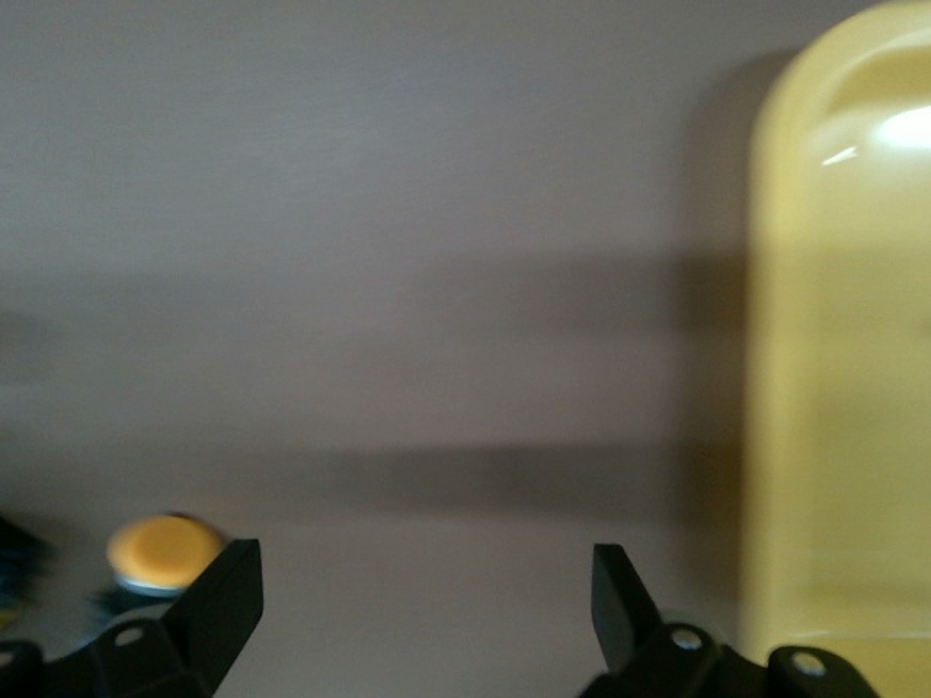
To get the tool pointing straight at the yellow tray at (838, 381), which way do I go and by how much?
A. right by 156 millimetres, down by 41 millimetres
B. right by 156 millimetres, up by 41 millimetres
C. left by 156 millimetres, down by 41 millimetres
D. left by 156 millimetres, up by 41 millimetres
B. right by 156 millimetres, up by 41 millimetres
What lateral offset do the fingertips have to make up to be aligned with the yellow button?
A. right by 122 millimetres
B. left by 122 millimetres
B. left by 122 millimetres
Along the approach vector, what's the offset from the TCP to the yellow tray?
A. 58 millimetres
B. 27 millimetres
C. 266 millimetres
D. 124 millimetres
A. 58 millimetres
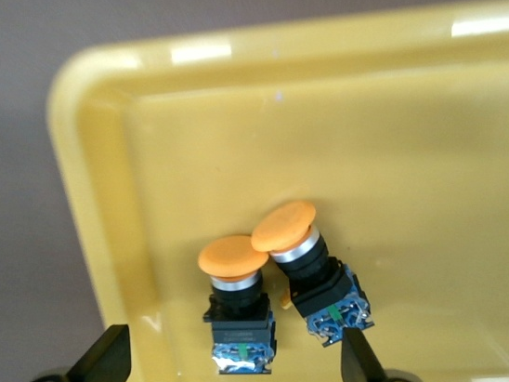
To get the tool pointing straight at the yellow tray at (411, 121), which way do I go and by how much?
A. right by 90 millimetres, down by 100 millimetres
B. left by 90 millimetres, down by 100 millimetres
C. left by 90 millimetres, up by 100 millimetres
D. right by 90 millimetres, up by 100 millimetres
D. right by 90 millimetres, up by 100 millimetres
What lateral offset do the fingertips have to make up to be aligned with the yellow button at (284, 226)?
A. right by 22 millimetres
B. left by 22 millimetres
A. right by 22 millimetres
Along the approach vector, what's the offset from the TCP to the yellow button at (284, 226)?
A. 31 millimetres
B. 63 millimetres
A. 31 millimetres
